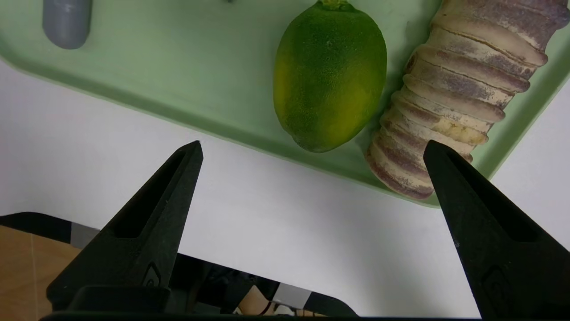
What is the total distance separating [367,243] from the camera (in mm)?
269

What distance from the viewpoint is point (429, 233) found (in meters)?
0.26

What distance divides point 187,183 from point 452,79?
153mm

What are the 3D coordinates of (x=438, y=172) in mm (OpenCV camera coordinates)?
(56, 4, 107)

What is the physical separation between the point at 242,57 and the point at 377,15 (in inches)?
3.66

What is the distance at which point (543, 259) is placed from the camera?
6.7 cm

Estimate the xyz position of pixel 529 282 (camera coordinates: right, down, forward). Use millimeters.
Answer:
(54, 27, 64)

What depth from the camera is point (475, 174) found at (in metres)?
0.09

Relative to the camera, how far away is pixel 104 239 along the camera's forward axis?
0.233 ft

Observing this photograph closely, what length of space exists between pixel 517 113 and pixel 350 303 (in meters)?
0.23

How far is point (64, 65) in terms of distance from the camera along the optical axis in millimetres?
209

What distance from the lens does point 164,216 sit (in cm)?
8.2

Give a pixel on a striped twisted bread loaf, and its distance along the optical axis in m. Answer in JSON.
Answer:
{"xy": [454, 98], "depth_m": 0.163}

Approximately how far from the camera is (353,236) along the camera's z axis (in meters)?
0.27

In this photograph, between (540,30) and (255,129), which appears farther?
(255,129)

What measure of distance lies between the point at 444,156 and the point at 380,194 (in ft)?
0.48

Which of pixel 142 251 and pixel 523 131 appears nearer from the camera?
pixel 142 251

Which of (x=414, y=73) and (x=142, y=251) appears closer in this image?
(x=142, y=251)
